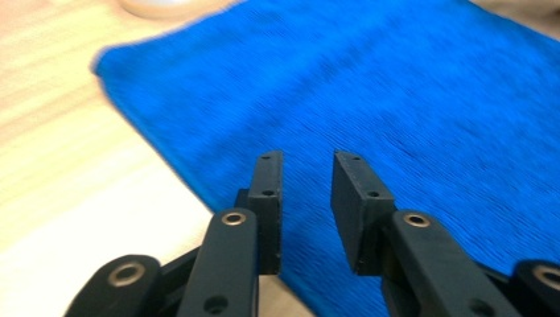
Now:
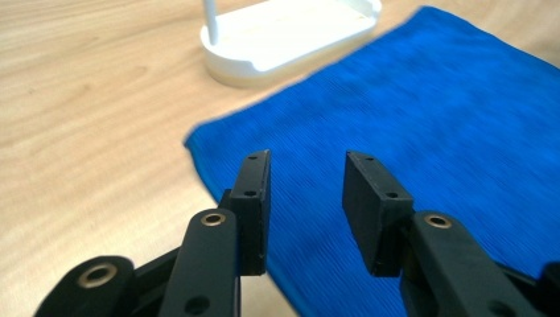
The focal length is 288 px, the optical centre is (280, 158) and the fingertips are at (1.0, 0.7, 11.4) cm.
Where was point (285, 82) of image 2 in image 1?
[205, 12]
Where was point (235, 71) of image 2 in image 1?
[147, 1]
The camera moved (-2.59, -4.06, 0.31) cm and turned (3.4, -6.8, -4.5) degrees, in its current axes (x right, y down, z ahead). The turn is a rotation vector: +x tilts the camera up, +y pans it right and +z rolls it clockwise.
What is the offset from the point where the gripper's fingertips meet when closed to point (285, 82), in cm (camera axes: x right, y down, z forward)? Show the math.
Match in image 1: (205, 12)
Lens distortion: small
Without the rotation = (205, 12) rotated by (-3.4, 6.8, 4.5) degrees = (252, 32)
Shift in y = 32 - 82 = -50 px
Pixels from centre = 32 - 158 = -126 px
Depth = (focal length * move down - pixels from centre * move ahead) / shift = (288 * (-4.06) - (-126) * 0.31) / (-50) = (-1169.28 - (-39.06)) / (-50) = -1130.22 / (-50) = 22.6 cm
Right of the camera = (x - centre x) * depth / focal length = (285 - 280) * 22.6 / 288 = 0.4 cm
Down from the camera = (y - centre y) * depth / focal length = (82 - 158) * 22.6 / 288 = -6.0 cm
From the fingertips = (right, down, depth) - fingertips = (0.4, -6.0, 22.6) - (1.0, 0.7, 11.4) = (-0.6, -6.7, 11.2) cm
Between the fingers? no
